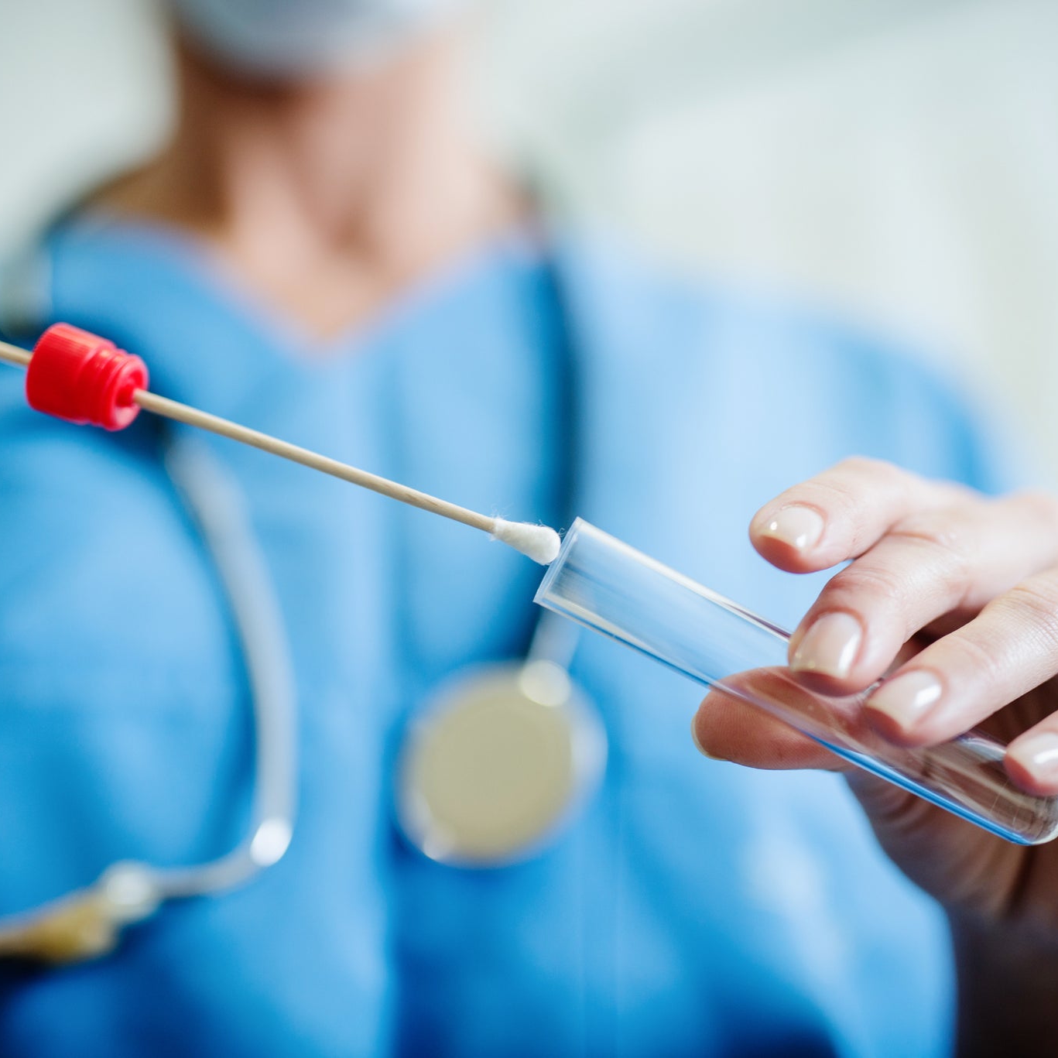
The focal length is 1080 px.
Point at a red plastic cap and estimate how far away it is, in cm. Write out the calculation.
Location: (83, 378)
Opposite edges: (31, 357), (139, 408)
Span in pixels = √((139 − 31)² + (408 − 357)²) = 119 px
Real span ≈ 1.8 cm
Depth = focal length × real span ÷ span in pixels = 1080 × 1.8 ÷ 119 = 16.3 cm
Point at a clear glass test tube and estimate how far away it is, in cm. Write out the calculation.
Location: (770, 686)
Opposite edges: (556, 562), (1055, 833)
Span in pixels = √((1055 − 556)² + (833 − 562)²) = 568 px
Real span ≈ 9.2 cm
Depth = focal length × real span ÷ span in pixels = 1080 × 9.2 ÷ 568 = 17.5 cm
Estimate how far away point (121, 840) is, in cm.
26.2
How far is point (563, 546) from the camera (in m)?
0.170
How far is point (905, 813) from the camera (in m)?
0.199
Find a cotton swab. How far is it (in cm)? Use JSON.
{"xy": [111, 391], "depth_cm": 16.3}
